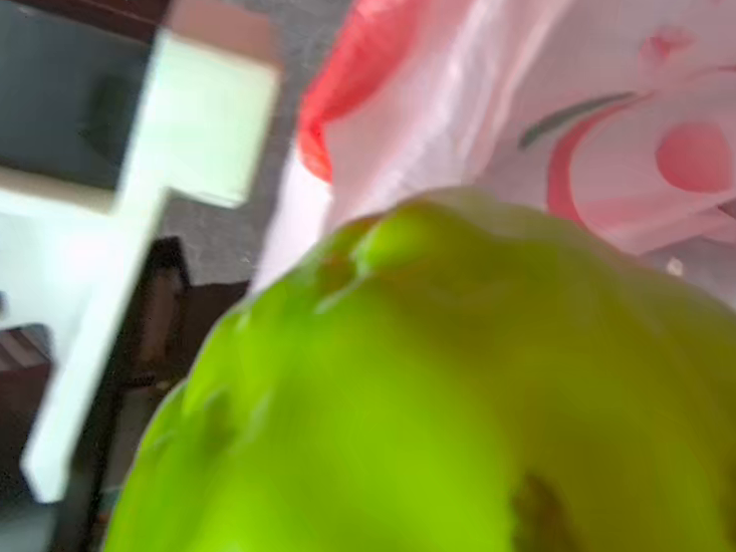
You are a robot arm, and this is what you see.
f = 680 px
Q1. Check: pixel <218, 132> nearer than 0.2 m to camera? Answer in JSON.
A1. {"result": true}

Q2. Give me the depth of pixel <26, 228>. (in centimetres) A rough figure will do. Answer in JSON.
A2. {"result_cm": 14}

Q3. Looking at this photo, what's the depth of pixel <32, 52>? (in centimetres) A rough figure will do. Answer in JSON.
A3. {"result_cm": 11}

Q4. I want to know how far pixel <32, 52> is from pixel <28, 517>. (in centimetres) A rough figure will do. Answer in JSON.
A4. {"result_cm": 9}

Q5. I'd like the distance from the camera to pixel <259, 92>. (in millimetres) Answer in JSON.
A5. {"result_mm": 123}

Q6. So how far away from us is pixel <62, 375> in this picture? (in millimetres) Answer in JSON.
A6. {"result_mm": 141}

